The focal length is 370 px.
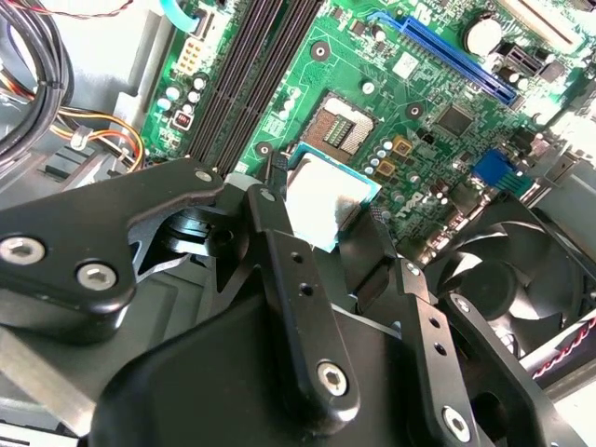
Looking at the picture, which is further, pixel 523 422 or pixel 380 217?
pixel 380 217

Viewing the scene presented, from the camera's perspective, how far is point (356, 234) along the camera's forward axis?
149 mm

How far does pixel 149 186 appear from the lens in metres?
0.09

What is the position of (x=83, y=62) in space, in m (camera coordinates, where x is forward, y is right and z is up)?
(0.238, -0.139, 0.104)

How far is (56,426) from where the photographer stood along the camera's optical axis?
0.20 meters

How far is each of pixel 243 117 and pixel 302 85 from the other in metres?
0.04

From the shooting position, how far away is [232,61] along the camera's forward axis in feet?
0.73

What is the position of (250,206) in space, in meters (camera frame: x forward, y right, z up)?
(0.107, -0.014, 0.004)

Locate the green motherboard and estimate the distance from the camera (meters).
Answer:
[419, 93], 0.242 meters

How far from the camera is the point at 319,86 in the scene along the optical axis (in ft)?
0.78

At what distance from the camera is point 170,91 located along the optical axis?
229 mm

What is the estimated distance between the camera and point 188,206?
0.10 meters

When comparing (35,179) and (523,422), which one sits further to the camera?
(35,179)

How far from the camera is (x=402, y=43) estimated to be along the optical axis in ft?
0.73

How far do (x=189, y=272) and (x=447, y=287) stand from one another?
222 millimetres

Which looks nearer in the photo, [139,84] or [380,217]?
[380,217]

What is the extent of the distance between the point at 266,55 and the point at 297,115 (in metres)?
0.04

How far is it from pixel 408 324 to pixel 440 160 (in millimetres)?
204
